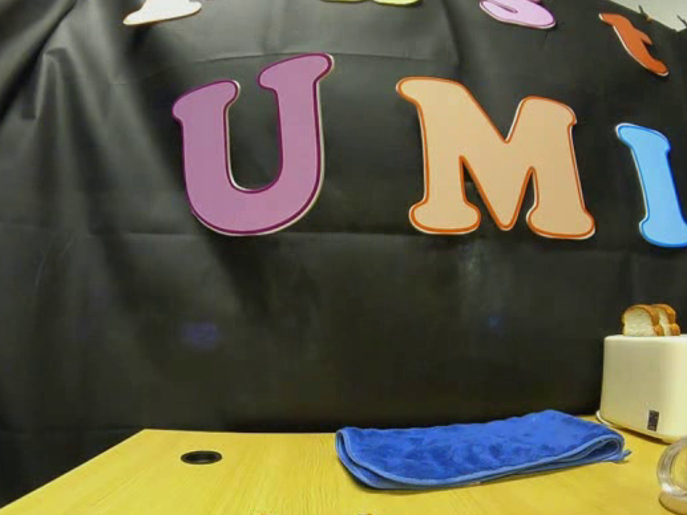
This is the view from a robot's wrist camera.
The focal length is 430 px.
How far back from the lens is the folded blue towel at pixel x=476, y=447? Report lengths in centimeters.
41.1 centimeters
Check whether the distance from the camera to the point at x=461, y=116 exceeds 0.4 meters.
yes
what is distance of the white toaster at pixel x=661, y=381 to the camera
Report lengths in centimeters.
42.8 centimeters
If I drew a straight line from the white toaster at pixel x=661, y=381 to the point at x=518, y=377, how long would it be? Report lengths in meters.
0.240 meters
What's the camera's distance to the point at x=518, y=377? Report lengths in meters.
0.615 meters
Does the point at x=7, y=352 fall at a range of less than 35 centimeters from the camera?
no
